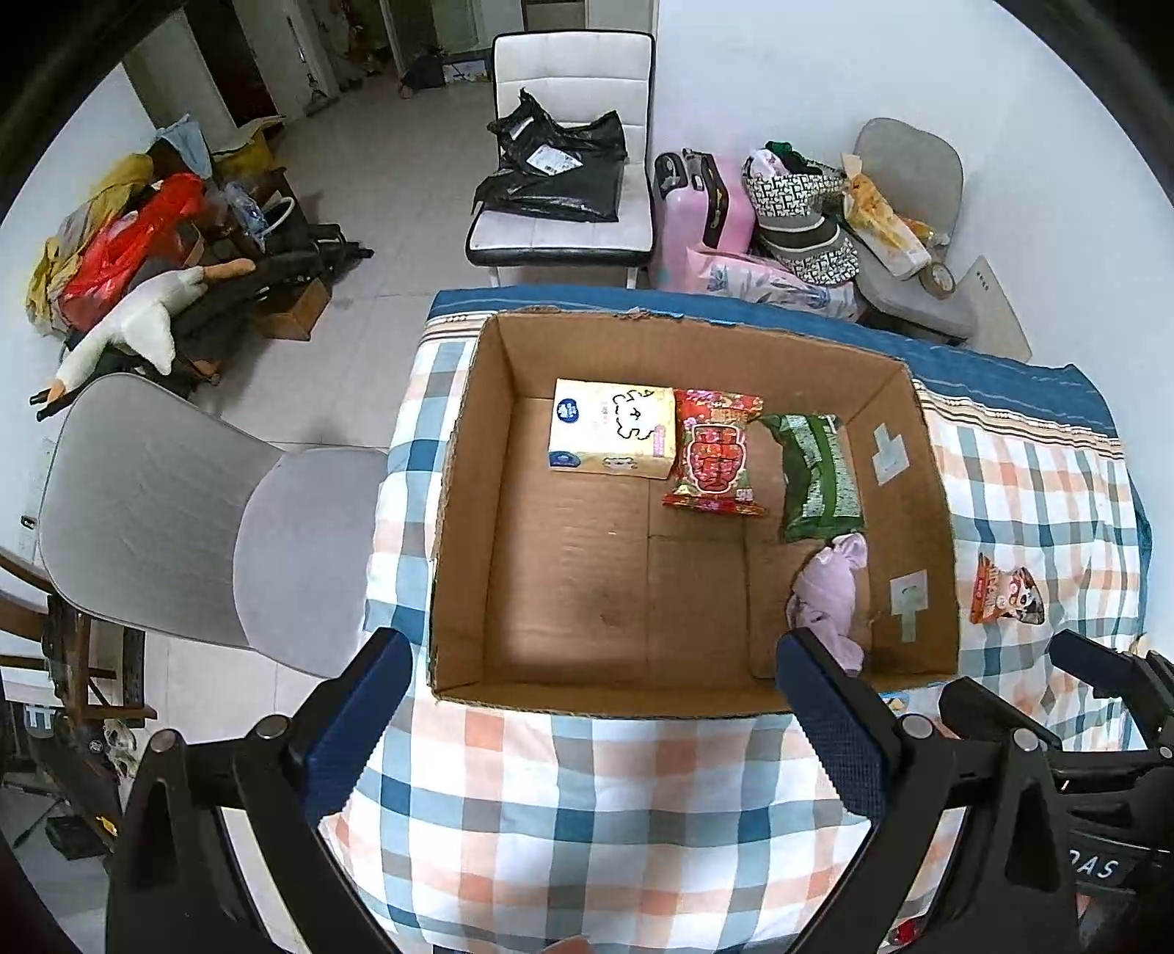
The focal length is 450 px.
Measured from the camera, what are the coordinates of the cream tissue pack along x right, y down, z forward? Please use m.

[0.017, -0.044, 0.324]

